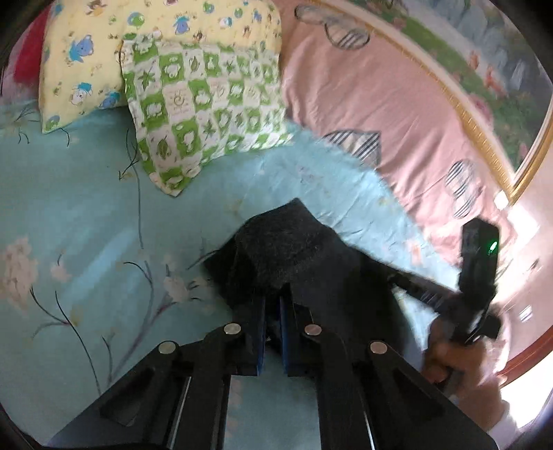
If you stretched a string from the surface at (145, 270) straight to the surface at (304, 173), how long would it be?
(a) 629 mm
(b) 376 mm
(b) 376 mm

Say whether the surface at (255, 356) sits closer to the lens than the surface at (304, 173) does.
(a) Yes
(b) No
(a) Yes

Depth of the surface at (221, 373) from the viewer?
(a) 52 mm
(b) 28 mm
(a) 52 mm

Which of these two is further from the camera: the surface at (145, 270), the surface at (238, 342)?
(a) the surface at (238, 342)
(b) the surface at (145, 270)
(b) the surface at (145, 270)

